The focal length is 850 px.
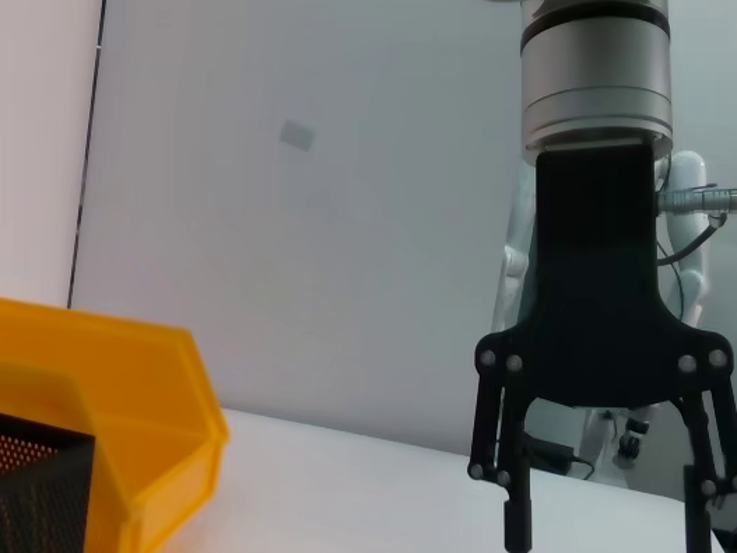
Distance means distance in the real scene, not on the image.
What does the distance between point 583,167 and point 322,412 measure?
53.6 cm

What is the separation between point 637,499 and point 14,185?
0.57m

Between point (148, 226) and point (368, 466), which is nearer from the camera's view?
point (368, 466)

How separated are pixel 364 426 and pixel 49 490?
19.53 inches

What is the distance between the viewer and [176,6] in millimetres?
783

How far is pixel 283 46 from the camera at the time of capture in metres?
0.77

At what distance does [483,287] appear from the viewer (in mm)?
766

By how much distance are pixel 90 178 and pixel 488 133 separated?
1.222 ft

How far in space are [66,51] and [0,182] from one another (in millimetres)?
136

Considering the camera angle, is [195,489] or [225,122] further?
[225,122]

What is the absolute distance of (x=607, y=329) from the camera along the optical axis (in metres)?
0.29

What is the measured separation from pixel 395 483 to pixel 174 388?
21.8 cm

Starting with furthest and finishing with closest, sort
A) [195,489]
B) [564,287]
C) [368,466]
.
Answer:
[368,466] → [195,489] → [564,287]

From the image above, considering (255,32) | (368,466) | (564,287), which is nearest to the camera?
(564,287)

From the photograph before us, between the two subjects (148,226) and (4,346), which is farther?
(148,226)

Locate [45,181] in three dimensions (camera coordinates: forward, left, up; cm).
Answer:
(75.6, 28.2, 8.3)

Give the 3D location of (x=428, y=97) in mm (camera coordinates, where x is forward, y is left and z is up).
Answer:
(757, -53, 159)

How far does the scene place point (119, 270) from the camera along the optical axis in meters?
0.81

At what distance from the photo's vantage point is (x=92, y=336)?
1.706ft

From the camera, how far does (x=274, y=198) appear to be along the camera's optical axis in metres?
0.79

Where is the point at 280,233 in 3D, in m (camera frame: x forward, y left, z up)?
(0.787, 0.081, 0.040)

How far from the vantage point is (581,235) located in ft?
0.98

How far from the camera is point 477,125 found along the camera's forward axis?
753 millimetres
